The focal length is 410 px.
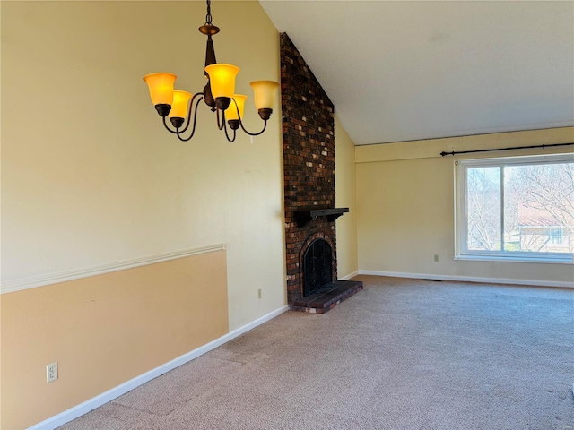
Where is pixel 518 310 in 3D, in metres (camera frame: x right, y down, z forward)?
(2.57, 1.06, 4.50)

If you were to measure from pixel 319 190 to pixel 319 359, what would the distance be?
2572 millimetres

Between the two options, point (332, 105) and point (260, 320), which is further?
point (332, 105)

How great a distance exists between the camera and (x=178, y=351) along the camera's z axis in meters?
3.28

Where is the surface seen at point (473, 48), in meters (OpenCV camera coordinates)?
(1.96, -1.75, 4.28)

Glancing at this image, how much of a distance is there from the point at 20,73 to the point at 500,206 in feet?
19.3

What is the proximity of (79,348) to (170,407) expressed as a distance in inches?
27.1

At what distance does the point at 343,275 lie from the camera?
6.34 metres

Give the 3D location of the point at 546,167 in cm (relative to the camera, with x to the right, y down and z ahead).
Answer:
(359, -66, 562)

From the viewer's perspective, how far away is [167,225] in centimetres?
318

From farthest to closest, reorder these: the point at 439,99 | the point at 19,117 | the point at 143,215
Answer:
the point at 439,99 > the point at 143,215 > the point at 19,117

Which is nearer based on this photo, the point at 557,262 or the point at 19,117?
the point at 19,117

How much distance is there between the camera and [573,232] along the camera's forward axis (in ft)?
18.0

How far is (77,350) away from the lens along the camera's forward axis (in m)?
2.54

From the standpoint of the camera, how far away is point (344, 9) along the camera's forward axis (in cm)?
411

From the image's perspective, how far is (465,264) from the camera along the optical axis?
607 cm

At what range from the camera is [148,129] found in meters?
3.01

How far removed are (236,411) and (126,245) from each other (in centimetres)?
134

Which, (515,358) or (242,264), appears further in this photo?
(242,264)

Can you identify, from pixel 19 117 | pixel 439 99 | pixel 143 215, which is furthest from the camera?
pixel 439 99

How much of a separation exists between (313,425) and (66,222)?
1.91 metres

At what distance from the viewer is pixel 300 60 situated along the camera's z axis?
4969 mm

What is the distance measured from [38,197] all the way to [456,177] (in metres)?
5.54
